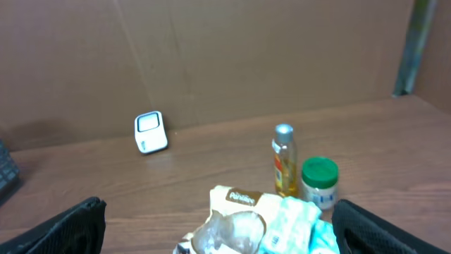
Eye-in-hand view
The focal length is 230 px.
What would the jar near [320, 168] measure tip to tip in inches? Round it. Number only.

4

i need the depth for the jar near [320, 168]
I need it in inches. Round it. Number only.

17

